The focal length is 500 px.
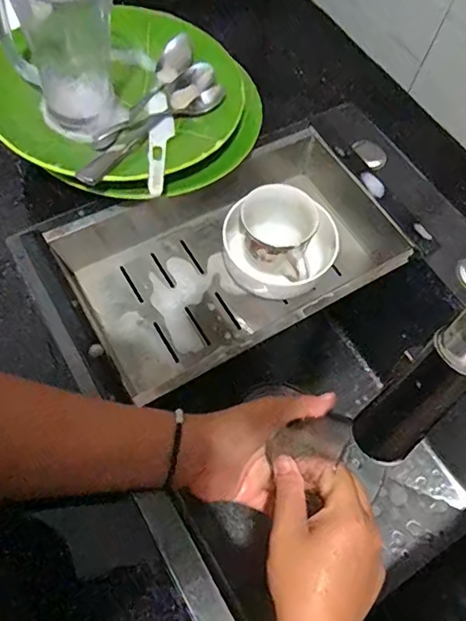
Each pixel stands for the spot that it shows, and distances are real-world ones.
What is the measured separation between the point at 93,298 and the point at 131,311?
4.2 cm

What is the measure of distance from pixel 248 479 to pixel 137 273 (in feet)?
0.802

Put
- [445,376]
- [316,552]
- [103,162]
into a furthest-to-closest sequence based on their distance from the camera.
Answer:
[103,162] > [316,552] > [445,376]

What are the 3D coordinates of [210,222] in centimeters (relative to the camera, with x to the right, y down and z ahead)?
(-2.6, -10.0, 56.8)

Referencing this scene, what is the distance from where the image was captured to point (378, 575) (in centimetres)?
32.5

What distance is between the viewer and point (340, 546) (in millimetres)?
314

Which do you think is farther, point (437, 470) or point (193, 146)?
point (437, 470)

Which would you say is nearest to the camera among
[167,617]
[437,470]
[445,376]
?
[445,376]

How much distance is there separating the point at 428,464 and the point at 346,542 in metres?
0.351

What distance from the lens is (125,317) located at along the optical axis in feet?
1.641

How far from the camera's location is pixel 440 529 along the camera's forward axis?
0.594m

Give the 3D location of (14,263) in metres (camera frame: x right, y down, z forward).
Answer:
(-0.204, -0.044, 0.466)

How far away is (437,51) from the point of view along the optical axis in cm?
56.2

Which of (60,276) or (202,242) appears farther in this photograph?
(202,242)

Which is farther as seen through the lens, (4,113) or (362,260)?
(362,260)

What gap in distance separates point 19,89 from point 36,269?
0.546 ft

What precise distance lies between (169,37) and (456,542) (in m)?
0.642

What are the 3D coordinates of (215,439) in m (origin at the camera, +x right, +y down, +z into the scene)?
(-0.013, 0.095, 0.365)

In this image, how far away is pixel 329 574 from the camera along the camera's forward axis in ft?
1.015

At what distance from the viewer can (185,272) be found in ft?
1.753

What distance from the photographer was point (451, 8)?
52.7cm

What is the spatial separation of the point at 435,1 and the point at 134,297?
0.454 meters

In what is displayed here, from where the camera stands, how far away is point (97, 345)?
0.427 m
